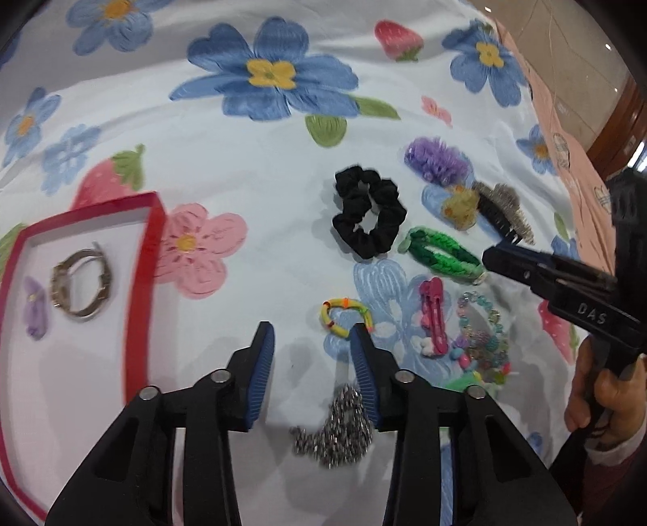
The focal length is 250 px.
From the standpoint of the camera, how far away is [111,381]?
0.11m

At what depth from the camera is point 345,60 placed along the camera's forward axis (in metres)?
0.33

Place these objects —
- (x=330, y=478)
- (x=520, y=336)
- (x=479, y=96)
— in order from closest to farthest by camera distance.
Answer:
(x=330, y=478) → (x=520, y=336) → (x=479, y=96)

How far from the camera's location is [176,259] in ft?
0.53

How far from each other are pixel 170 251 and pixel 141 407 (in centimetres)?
13.2

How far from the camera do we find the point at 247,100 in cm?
25.6

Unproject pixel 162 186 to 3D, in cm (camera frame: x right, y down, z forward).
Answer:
(-13.3, -7.1, 18.6)

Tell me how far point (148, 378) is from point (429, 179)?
1.051 feet

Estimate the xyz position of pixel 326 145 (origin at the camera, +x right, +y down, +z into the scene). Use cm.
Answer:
(1.5, -12.6, 24.0)

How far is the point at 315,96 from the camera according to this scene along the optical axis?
0.29 m

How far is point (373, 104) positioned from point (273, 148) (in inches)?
8.21

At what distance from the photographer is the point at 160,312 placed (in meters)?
0.14

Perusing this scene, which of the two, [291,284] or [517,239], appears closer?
[291,284]

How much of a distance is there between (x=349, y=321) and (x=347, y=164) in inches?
6.20

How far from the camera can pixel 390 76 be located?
35.6 centimetres

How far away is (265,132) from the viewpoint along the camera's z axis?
0.23 meters

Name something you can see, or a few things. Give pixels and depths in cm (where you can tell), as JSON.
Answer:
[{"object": "small multicoloured elastic ring", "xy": [346, 318]}, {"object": "red-rimmed shallow tray", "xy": [140, 283], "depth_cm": 12.8}, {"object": "metal bangle", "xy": [81, 285]}, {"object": "lilac clip", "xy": [34, 308]}, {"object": "crumpled silver chain", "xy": [338, 429]}]

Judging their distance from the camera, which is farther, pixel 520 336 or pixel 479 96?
pixel 479 96
